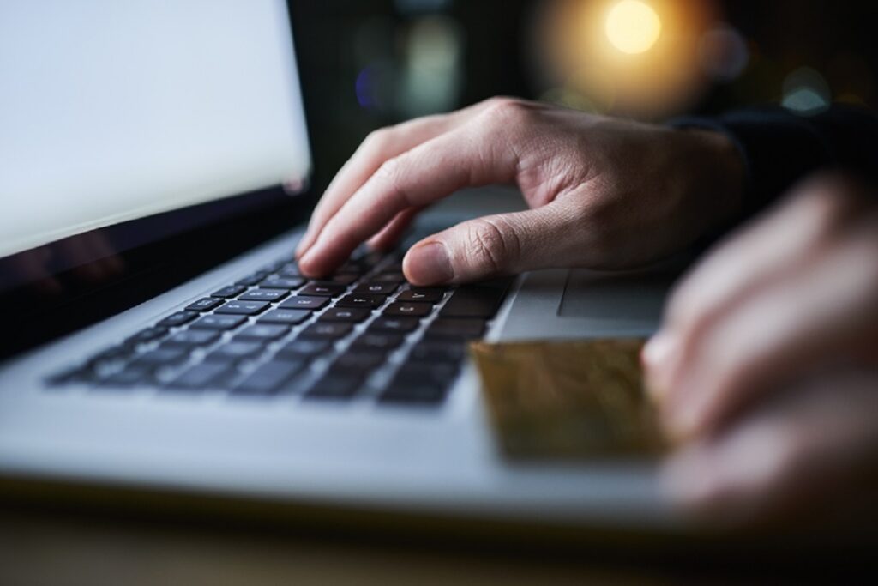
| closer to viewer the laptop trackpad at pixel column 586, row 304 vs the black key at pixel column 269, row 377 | black key |
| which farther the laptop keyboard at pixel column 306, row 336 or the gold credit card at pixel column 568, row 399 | laptop keyboard |
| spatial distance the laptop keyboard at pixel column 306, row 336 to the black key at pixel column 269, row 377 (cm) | 4.2 |
